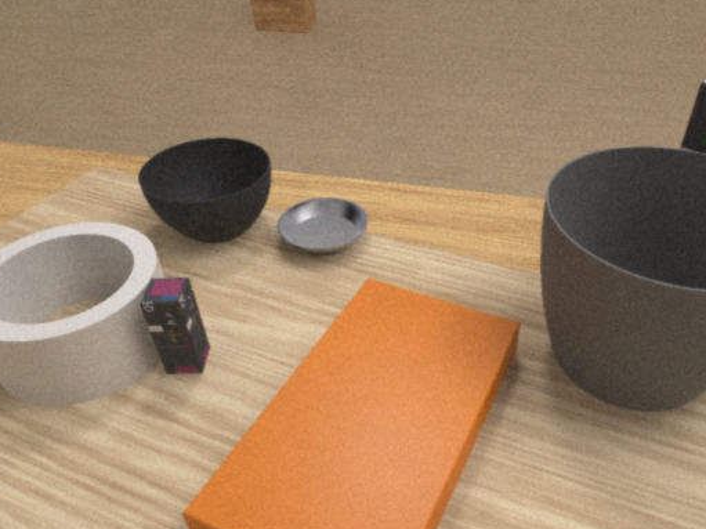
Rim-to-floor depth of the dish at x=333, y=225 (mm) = 10
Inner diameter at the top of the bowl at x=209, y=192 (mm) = 85
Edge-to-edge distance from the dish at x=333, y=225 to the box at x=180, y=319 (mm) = 90
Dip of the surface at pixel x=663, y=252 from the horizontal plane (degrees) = 77
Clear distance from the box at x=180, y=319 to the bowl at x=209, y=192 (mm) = 81
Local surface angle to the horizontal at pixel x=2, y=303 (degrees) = 90
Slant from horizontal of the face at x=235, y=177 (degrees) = 62
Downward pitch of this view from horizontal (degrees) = 38
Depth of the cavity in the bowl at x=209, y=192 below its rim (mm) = 41
